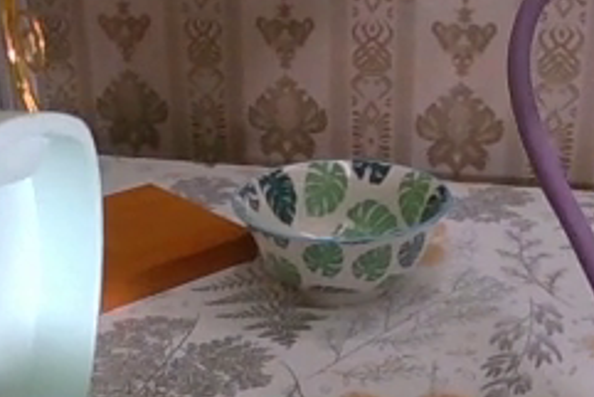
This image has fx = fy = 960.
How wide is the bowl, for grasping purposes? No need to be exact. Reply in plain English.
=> The bowl: about 93 millimetres.
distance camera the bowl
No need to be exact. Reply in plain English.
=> 591 millimetres, roughly.
